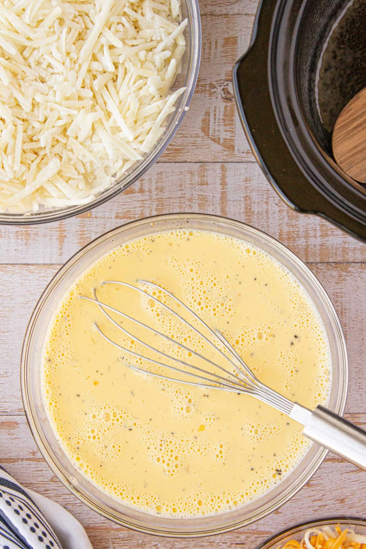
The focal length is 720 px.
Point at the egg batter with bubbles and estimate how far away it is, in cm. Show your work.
Pixel: (172, 415)
Opposite edges: (114, 496), (255, 246)
Size in pixels = sqrt((255 - 114)^2 + (496 - 246)^2) = 287 px
Real size ≈ 20.0 cm
Distance from the camera = focal length * real size / size in pixels = 720 * 20.0 / 287 = 50.2 cm
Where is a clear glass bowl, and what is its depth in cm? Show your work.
Pixel: (47, 431)
Opposite edges: (91, 505), (262, 233)
Size in pixels = sqrt((262 - 91)^2 + (505 - 233)^2) = 321 px
Real size ≈ 22.7 cm
Distance from the camera = focal length * real size / size in pixels = 720 * 22.7 / 321 = 50.9 cm
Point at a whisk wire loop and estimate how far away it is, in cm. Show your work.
Pixel: (206, 382)
Opposite edges: (80, 296), (291, 410)
Size in pixels = sqrt((291 - 80)^2 + (410 - 296)^2) = 240 px
Real size ≈ 16.2 cm
Distance from the camera = focal length * real size / size in pixels = 720 * 16.2 / 240 = 48.6 cm
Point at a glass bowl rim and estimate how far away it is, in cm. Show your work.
Pixel: (99, 504)
Opposite edges: (99, 513), (266, 234)
Size in pixels = sqrt((266 - 99)^2 + (513 - 234)^2) = 325 px
Real size ≈ 22.8 cm
Distance from the camera = focal length * real size / size in pixels = 720 * 22.8 / 325 = 50.5 cm
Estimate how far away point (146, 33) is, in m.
0.453
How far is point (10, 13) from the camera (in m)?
0.440
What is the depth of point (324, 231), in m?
0.510
